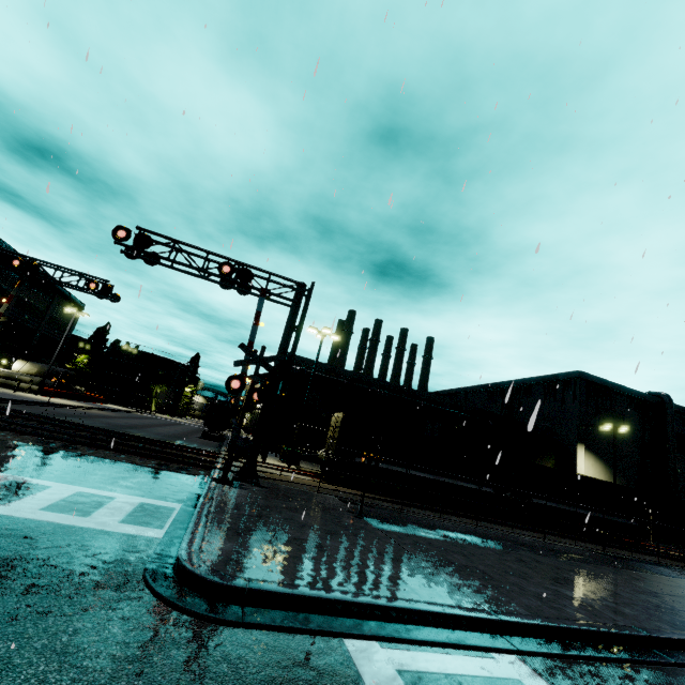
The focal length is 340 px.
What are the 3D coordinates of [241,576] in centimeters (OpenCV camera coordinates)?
(-151, 349, 511)

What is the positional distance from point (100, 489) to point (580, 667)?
10.6 meters

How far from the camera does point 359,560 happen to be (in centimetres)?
715

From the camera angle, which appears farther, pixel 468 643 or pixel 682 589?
pixel 682 589

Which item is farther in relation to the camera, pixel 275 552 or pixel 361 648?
pixel 275 552

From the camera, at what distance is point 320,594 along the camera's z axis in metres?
5.07

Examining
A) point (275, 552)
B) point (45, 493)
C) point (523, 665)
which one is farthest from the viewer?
point (45, 493)

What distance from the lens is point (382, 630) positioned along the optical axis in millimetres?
4898

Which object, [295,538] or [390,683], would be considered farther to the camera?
[295,538]

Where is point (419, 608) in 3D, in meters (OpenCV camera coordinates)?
(1.21, 4.19, 5.40)

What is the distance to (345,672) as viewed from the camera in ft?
12.8

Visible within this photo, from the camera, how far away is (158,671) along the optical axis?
329cm

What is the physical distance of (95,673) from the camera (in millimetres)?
3092

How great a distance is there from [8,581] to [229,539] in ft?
10.4

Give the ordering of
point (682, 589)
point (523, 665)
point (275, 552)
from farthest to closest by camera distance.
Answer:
point (682, 589), point (275, 552), point (523, 665)

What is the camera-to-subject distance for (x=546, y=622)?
6055mm

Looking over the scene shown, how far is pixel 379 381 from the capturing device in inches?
1612

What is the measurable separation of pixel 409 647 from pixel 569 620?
386 centimetres

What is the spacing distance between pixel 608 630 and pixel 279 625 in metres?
6.32

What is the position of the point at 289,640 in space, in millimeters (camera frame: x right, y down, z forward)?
(-661, 3719, 4273)

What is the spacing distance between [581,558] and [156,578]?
18744 millimetres

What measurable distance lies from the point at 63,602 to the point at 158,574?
48.1 inches

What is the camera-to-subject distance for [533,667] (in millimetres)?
5012
